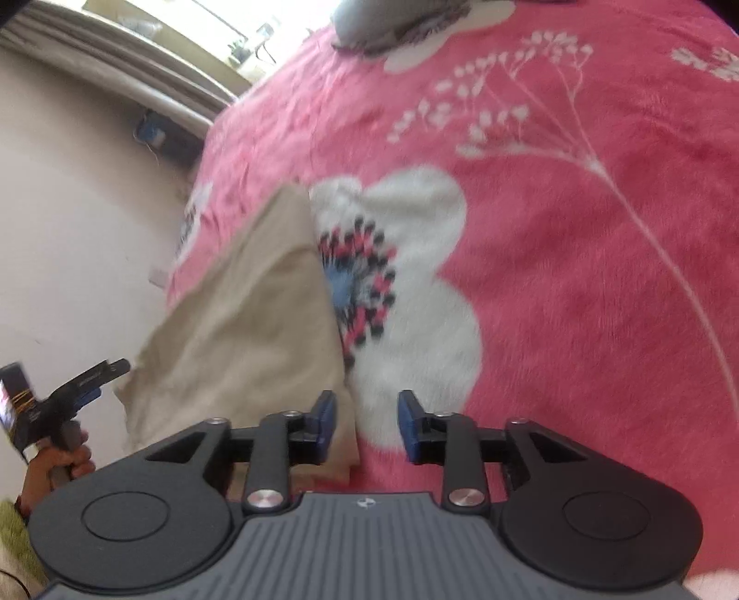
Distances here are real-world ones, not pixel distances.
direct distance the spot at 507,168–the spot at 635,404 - 153 millimetres
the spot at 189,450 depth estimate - 74 millimetres
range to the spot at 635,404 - 106 millimetres
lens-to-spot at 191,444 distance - 75 millimetres
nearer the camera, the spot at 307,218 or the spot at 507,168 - The spot at 507,168
